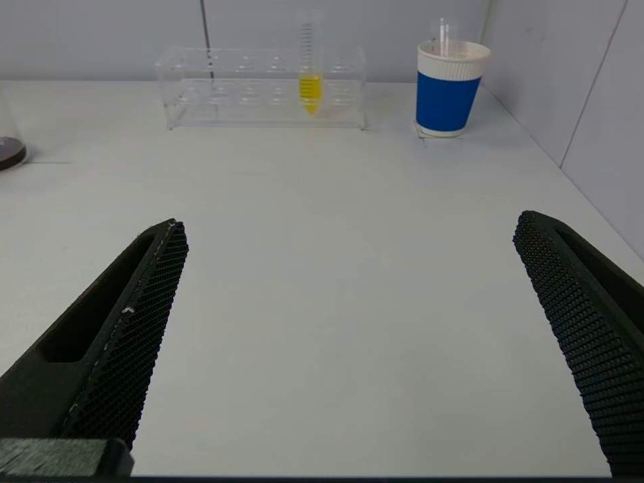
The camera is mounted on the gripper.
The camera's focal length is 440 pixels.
Out of the spot at pixel (344, 333) and the spot at pixel (367, 123), closest to the camera is the spot at pixel (344, 333).
As far as I can tell, the spot at pixel (308, 261) is 13 inches from the camera.
The image puts the spot at pixel (606, 371) at a depth of 3 inches.
Comparing the spot at pixel (404, 74) and the spot at pixel (327, 347), the more distant object is the spot at pixel (404, 74).
The estimated depth of the spot at pixel (250, 383) from the camera is 10 inches.
The estimated distance from the spot at pixel (404, 74) to the spot at pixel (606, 371) is 26 inches.
